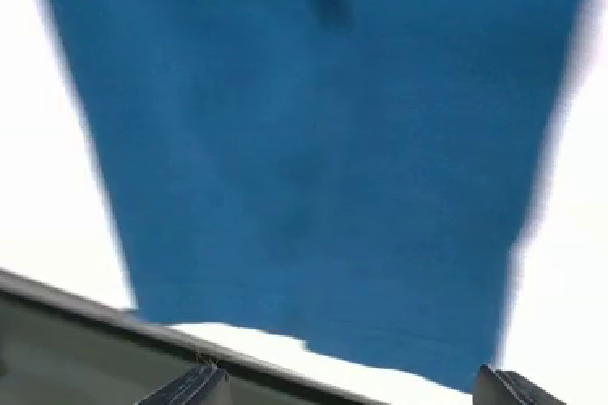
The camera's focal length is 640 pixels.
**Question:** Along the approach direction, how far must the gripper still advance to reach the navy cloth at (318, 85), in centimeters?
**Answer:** About 13.2 cm along the axis.

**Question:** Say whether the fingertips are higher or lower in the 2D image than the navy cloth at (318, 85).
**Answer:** The fingertips are lower in the 2D image.

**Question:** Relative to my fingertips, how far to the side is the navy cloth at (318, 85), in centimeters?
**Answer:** 1.0 cm left or so.

